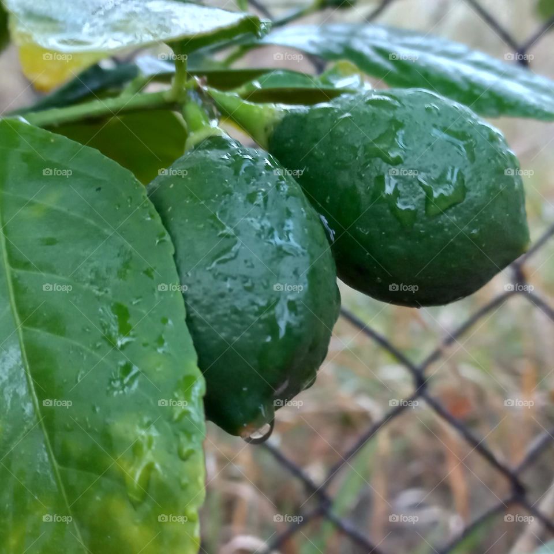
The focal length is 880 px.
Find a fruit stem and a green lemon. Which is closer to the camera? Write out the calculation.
Fruit stem: pixel (248, 115), depth ≈ 19.9 cm
Green lemon: pixel (401, 188), depth ≈ 17.7 cm
Comparison: 17.7 < 19.9
Closer: green lemon
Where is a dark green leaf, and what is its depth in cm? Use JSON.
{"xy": [134, 139], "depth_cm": 22.5}
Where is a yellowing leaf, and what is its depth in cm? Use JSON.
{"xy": [51, 65], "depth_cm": 23.1}
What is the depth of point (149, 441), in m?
0.157
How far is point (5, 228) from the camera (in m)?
0.171
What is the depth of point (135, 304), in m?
0.163
